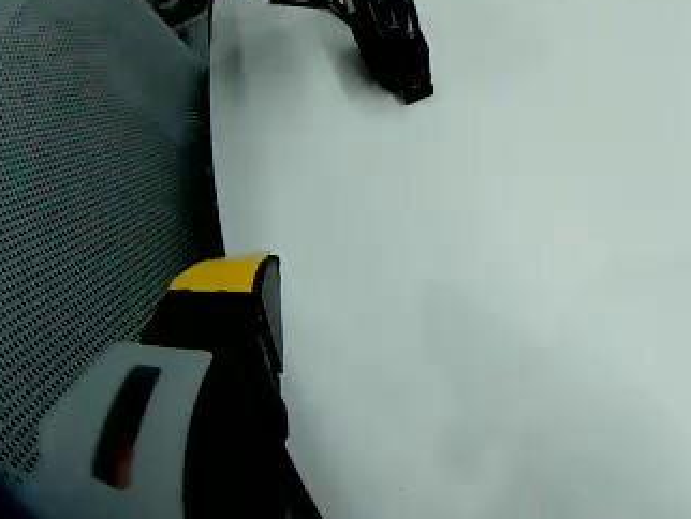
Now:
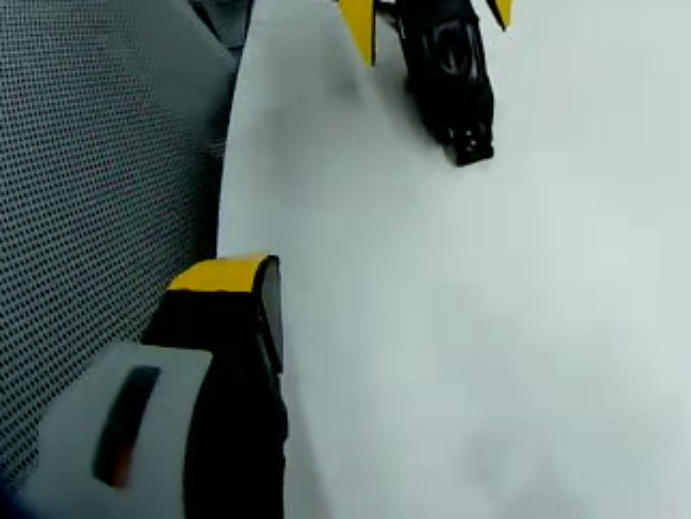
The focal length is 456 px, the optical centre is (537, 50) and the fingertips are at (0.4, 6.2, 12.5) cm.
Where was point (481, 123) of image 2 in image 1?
[421, 68]
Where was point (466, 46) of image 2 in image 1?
[403, 5]
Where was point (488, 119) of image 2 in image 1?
[425, 63]
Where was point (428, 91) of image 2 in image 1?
[375, 48]
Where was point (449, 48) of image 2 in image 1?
[390, 8]
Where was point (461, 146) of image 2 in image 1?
[407, 89]
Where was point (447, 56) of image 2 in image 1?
[389, 15]
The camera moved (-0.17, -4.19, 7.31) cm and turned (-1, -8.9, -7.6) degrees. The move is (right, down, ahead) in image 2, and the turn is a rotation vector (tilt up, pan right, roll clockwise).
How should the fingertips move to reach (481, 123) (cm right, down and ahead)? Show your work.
Same point in image 1: (421, 68)
Lens distortion: small
Without the rotation = (421, 68) rotated by (1, 8.9, 7.6) degrees = (493, 49)
Shift in y = 49 - 123 = -74 px
Pixels from centre = 49 - 50 = -1 px
Depth = (focal length · move down - pixels from centre · move ahead) / shift = (456 · (-4.19) - (-1) · 7.31) / (-74) = (-1910.64 - (-7.31)) / (-74) = -1903.33 / (-74) = 25.7 cm
Right of the camera = (x - centre x) · depth / focal length = (481 - 537) · 25.7 / 456 = -3.2 cm
Down from the camera = (y - centre y) · depth / focal length = (123 - 50) · 25.7 / 456 = 4.1 cm
From the fingertips = (right, down, depth) - fingertips = (-3.2, 4.1, 25.7) - (0.4, 6.2, 12.5) = (-3.6, -2.1, 13.2) cm
Between the fingers? no
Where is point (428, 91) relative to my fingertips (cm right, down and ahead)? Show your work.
Same point in image 1: (375, 48)
Lens distortion: small
Without the rotation = (375, 48) rotated by (1, 8.9, 7.6) degrees = (453, 24)
Shift in y = 24 - 91 = -67 px
Pixels from centre = 24 - 50 = -26 px
Depth = (focal length · move down - pixels from centre · move ahead) / shift = (456 · (-4.19) - (-26) · 7.31) / (-67) = (-1910.64 - (-190.06)) / (-67) = -1720.58 / (-67) = 25.7 cm
Right of the camera ≈ -6.3 cm
Down from the camera ≈ 2.3 cm
From the fingertips = (right, down, depth) - fingertips = (-6.3, 2.3, 25.7) - (0.4, 6.2, 12.5) = (-6.7, -3.9, 13.2) cm
Between the fingers? no
